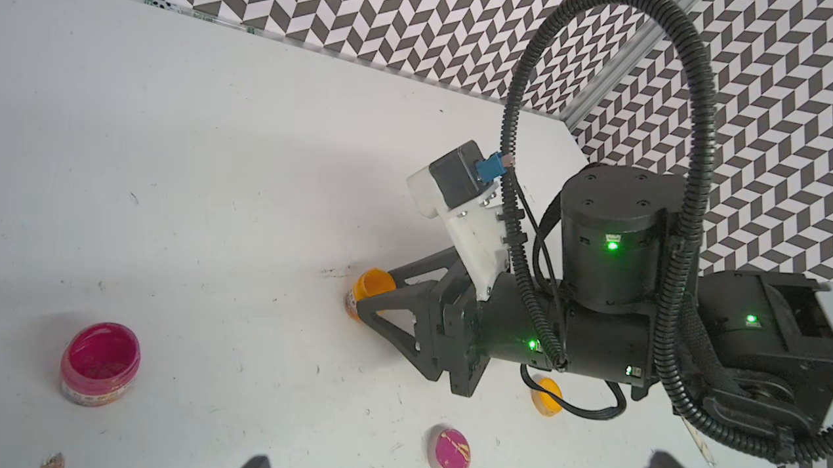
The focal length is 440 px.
**Does reaching the paint jar at <100, 361> mean moving the hand left or right?**
Left

**How much further along its pointing direction must the tool tip go to reach the level of the paint jar at <100, 361>?**
12.8 centimeters

